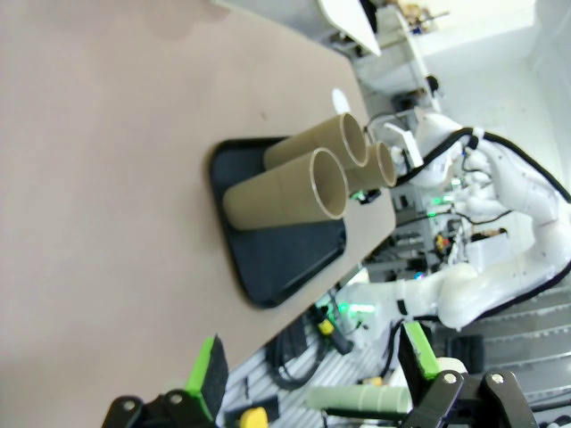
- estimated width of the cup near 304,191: 72 mm
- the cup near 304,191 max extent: 167 mm
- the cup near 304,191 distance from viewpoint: 353 mm
